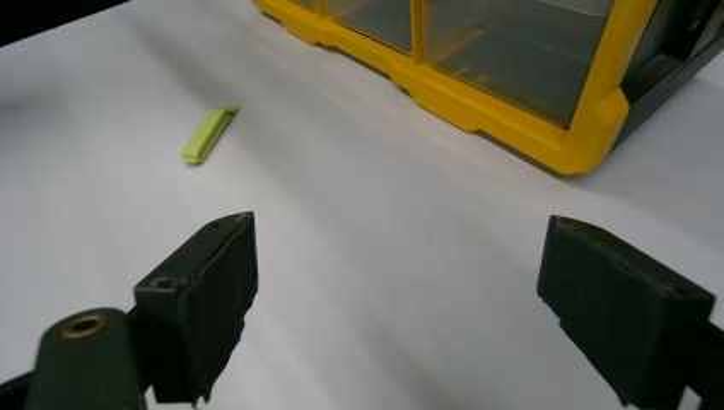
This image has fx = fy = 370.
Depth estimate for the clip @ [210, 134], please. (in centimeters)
27.3 centimeters
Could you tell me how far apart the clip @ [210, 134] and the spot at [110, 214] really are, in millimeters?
86 millimeters
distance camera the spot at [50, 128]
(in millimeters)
328 millimeters
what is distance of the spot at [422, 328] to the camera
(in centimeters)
16.8 centimeters
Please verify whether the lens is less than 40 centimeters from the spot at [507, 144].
yes
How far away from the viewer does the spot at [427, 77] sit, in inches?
10.0 inches
